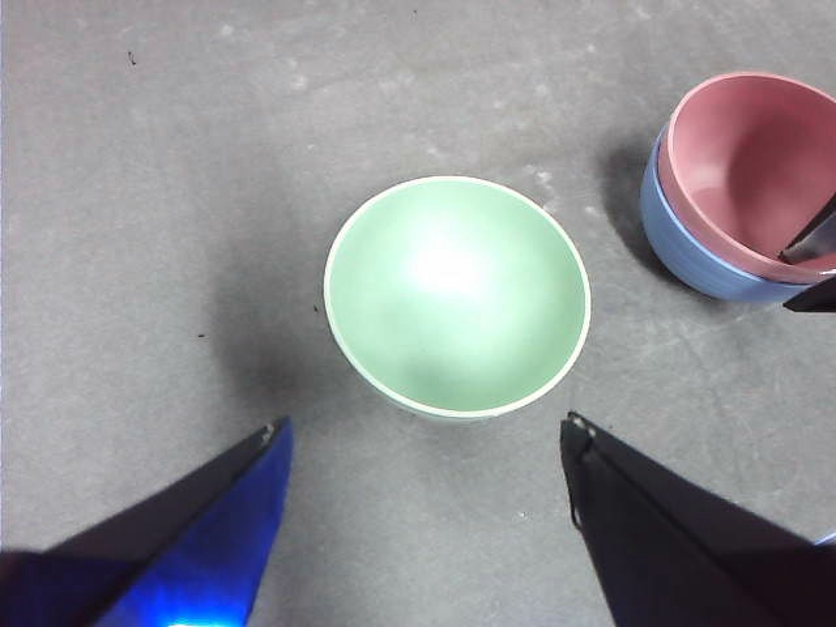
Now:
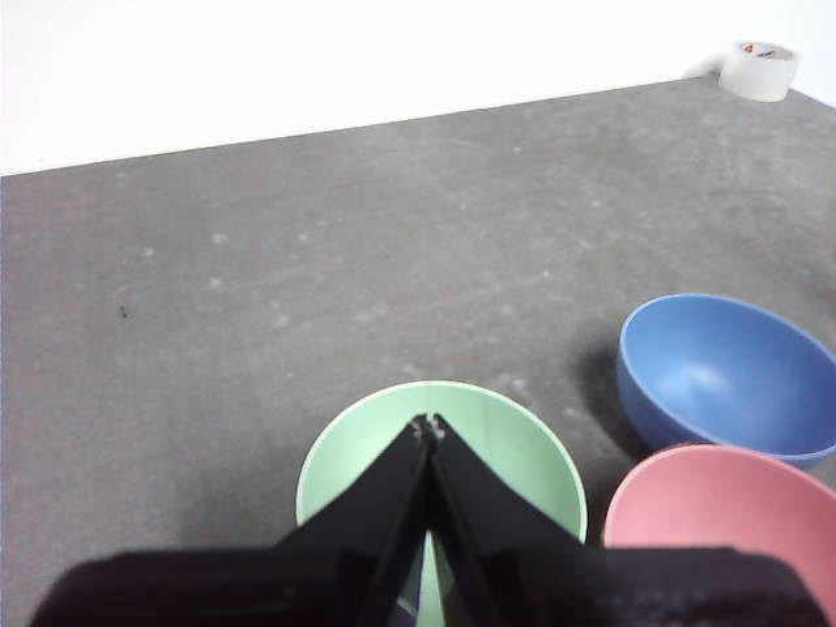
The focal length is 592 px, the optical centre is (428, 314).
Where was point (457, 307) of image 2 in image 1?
[489, 82]
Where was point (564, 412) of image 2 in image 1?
[584, 209]
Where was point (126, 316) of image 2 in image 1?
[135, 64]
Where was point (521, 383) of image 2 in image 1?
[546, 176]
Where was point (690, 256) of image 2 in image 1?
[753, 39]
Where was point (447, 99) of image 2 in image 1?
out of view
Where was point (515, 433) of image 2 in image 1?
[534, 234]
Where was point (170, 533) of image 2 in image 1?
[205, 294]
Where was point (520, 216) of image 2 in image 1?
out of view
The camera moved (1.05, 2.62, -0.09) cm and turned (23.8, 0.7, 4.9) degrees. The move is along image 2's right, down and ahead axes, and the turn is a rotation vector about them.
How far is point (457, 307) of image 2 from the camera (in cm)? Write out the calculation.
In image 1: (489, 82)
Lens distortion: small
Corrected for the turn = (489, 82) rotated by (-23.8, -0.7, -4.9) degrees = (469, 335)
Parallax in y = 335 - 307 = 28 px
Pixels from centre = 335 - 314 = 21 px
Depth = (focal length * move down - pixels from centre * move ahead) / parallax = (592 * 2.62 - 21 * (-0.09)) / 28 = (1551.04 - (-1.89)) / 28 = 1552.93 / 28 = 55.5 cm
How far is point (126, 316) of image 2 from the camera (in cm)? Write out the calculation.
In image 1: (135, 64)
Lens distortion: small
Corrected for the turn = (135, 64) rotated by (-23.8, -0.7, -4.9) degrees = (138, 346)
Parallax in y = 346 - 316 = 30 px
Pixels from centre = 346 - 314 = 32 px
Depth = (focal length * move down - pixels from centre * move ahead) / parallax = (592 * 2.62 - 32 * (-0.09)) / 30 = (1551.04 - (-2.88)) / 30 = 1553.92 / 30 = 51.8 cm
